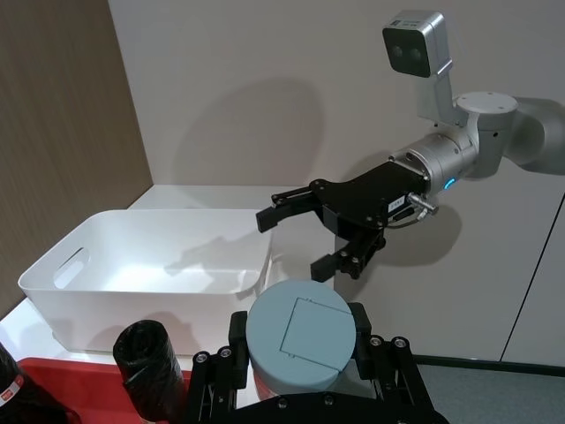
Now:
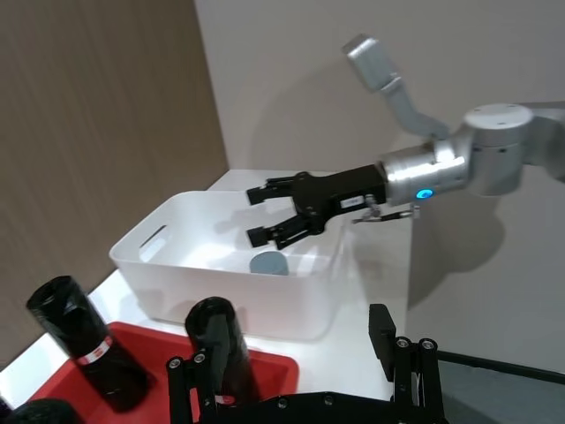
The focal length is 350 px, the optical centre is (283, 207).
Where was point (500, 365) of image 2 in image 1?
[416, 357]
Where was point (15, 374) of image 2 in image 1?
out of view
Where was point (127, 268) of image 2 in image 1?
[39, 297]
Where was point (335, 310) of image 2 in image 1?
hidden
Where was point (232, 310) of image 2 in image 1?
[165, 332]
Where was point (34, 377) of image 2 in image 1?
out of view
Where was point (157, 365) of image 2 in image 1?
[79, 400]
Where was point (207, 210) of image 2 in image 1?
[131, 229]
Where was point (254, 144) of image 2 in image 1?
[179, 159]
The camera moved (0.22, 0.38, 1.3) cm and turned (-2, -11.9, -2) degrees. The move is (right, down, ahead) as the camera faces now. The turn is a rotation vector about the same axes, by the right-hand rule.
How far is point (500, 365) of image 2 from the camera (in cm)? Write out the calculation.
Same point in image 1: (416, 357)
Lens distortion: small
Corrected for the turn = (416, 357) rotated by (2, 11.9, 2) degrees = (499, 364)
Parallax in x = 499 − 500 = -1 px, too small to triangulate
Depth ≈ 103.1 cm
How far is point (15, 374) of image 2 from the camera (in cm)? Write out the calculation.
Same point in image 1: out of view, so can't triangulate
Depth ≈ 45.3 cm
